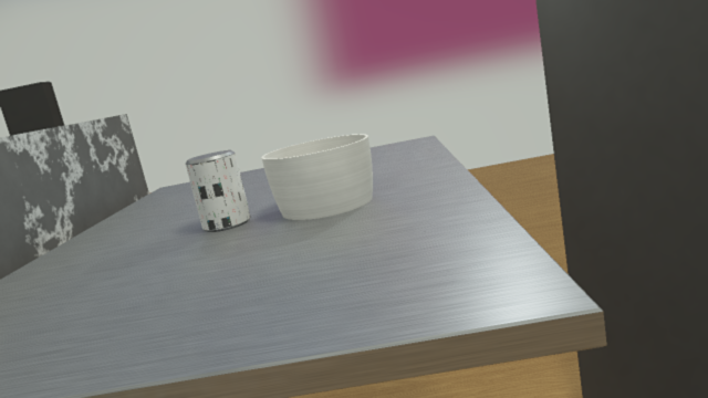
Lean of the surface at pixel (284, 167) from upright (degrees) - 2 deg
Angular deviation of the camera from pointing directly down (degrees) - 77 deg
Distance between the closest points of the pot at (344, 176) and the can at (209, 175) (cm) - 3.9 cm
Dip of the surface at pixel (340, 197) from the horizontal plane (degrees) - 80 deg
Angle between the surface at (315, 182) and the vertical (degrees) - 6 deg
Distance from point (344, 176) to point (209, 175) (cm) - 19.7 cm
